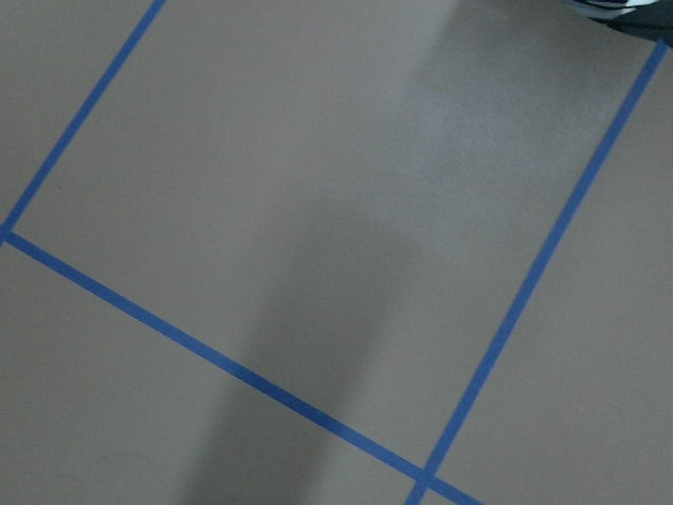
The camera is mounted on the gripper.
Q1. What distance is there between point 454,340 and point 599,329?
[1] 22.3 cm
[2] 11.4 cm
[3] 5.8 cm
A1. 2

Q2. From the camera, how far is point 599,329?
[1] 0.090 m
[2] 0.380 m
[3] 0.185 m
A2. 2

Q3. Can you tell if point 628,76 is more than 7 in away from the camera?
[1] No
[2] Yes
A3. 2

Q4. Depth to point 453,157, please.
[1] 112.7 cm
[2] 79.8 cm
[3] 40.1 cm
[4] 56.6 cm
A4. 3

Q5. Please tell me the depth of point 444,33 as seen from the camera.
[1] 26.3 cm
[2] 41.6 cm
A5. 2

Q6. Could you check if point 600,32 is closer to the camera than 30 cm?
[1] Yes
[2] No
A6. 2

